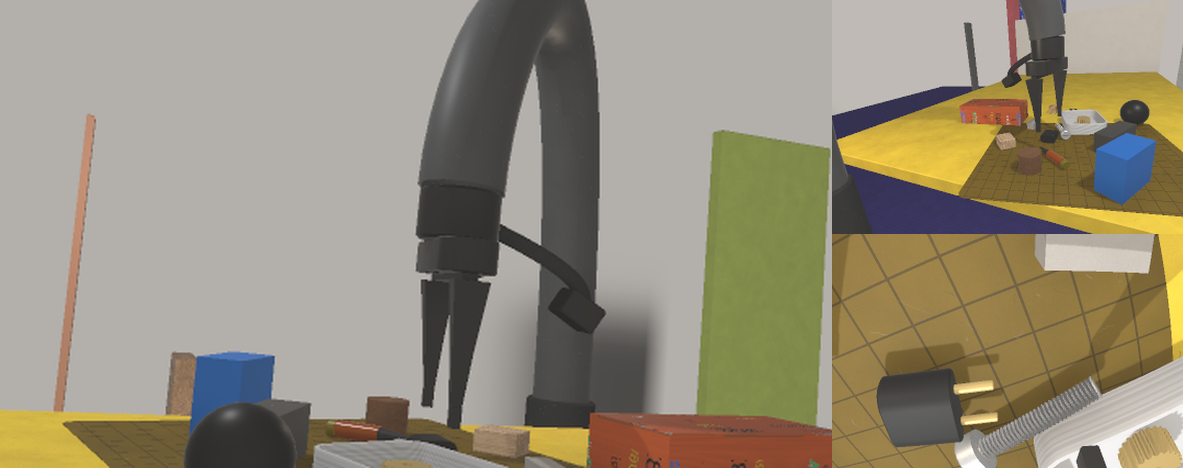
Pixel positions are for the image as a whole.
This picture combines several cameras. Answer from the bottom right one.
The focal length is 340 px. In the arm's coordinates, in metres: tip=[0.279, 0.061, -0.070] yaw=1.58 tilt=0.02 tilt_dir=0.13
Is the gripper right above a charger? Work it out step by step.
Charger: pixel (927, 407)
Where the gripper would land: (942, 422)
Gap right in the image ≈ -0.006 m
Gap up in the image ≈ 0.008 m
Image right, in the arm's axes = (cos(yaw), sin(yaw)) = (cos(1.58), sin(1.58)) = (-0.009, 1.000)
Image up, in the arm's axes = (-sin(yaw), cos(yaw)) = (-1.000, -0.009)
Move = gap right * image right + gap up * image up = -0.006 * (-0.009, 1.000) + 0.008 * (-1.000, -0.009) = (-0.008, -0.006) m
Target = tip + move = (0.279, 0.061) + (-0.008, -0.006) = (0.271, 0.055) m
Length of the move = sqrt((-0.008)^2 + (-0.006)^2) = 0.010 m
Lined up (within 0.02 m)? 0.010 < 0.02, so yes
